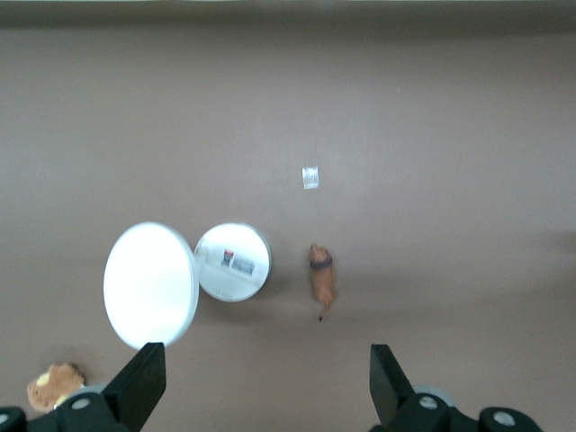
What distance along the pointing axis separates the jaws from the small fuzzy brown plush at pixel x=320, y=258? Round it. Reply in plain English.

Approximately 32 centimeters.

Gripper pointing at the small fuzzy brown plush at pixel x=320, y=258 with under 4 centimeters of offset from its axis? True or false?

False.

